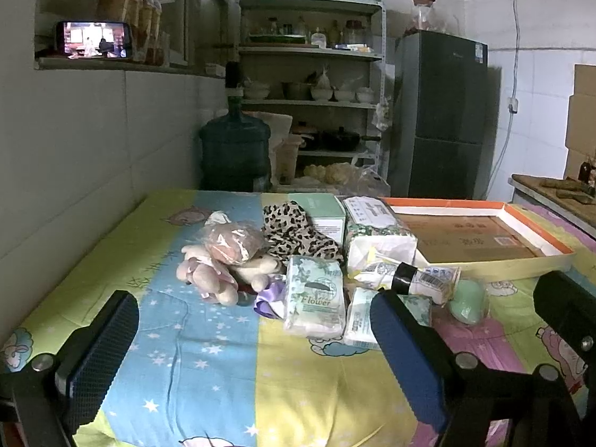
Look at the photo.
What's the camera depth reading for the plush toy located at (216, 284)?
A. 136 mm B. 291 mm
B. 291 mm

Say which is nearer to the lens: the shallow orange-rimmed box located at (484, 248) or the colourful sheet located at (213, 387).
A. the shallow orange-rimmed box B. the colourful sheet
B. the colourful sheet

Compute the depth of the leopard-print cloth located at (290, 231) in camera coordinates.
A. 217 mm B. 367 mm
B. 367 mm

